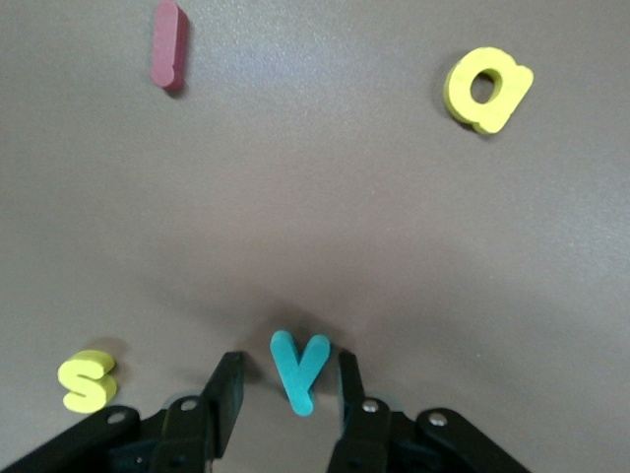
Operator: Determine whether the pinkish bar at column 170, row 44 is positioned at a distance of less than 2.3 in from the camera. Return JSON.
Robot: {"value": false}
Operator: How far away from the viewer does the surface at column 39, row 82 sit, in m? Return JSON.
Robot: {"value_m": 0.143}
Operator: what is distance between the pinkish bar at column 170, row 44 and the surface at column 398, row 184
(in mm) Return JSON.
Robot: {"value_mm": 96}
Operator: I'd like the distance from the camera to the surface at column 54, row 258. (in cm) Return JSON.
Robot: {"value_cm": 15.5}
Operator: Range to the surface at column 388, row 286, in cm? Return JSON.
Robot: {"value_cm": 15.1}
